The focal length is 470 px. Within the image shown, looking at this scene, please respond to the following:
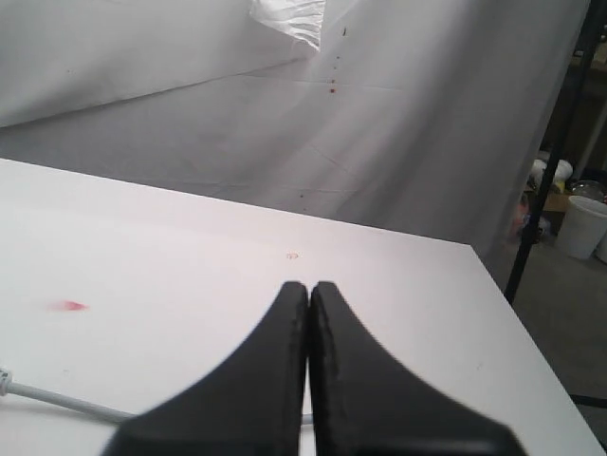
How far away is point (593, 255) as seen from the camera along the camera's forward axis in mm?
2509

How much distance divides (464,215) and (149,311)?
888 mm

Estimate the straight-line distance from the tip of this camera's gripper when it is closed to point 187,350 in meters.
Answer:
0.31

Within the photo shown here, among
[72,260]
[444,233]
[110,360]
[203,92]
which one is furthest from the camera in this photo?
[444,233]

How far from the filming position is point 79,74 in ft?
3.03

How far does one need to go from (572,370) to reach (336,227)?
1413 mm

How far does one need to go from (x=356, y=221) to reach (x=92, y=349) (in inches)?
31.10

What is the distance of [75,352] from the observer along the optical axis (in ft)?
1.24

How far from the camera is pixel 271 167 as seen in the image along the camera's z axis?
1038mm

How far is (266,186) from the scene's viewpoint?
105.4 cm

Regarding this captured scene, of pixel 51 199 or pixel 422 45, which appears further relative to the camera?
pixel 422 45

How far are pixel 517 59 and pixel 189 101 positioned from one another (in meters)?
0.70

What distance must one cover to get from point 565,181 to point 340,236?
2.57 m

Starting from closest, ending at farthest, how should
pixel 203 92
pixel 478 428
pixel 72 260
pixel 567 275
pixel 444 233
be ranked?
1. pixel 478 428
2. pixel 72 260
3. pixel 203 92
4. pixel 444 233
5. pixel 567 275

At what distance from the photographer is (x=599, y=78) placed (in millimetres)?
2620

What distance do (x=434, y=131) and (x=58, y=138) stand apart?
2.631 feet

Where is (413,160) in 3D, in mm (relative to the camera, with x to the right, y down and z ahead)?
(252, -109, 1069)

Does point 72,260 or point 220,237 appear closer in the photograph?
point 72,260

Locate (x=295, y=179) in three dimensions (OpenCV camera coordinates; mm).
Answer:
(-16, -65, 1054)

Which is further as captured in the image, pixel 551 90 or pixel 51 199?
pixel 551 90

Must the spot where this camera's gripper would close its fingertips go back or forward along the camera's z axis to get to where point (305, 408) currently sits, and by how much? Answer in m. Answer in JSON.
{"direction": "forward", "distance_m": 0.240}

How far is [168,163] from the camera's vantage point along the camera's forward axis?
1012 millimetres

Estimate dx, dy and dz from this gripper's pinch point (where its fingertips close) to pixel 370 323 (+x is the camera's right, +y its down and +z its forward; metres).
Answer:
(0.069, 0.086, 0.367)

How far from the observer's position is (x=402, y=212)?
3.671 ft

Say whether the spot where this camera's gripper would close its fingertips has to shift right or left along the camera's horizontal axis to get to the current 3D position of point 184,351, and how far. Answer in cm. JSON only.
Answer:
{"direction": "left", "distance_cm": 10.2}

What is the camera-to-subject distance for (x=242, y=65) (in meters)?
0.94

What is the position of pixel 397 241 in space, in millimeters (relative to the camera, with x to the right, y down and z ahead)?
(139, 49, 684)
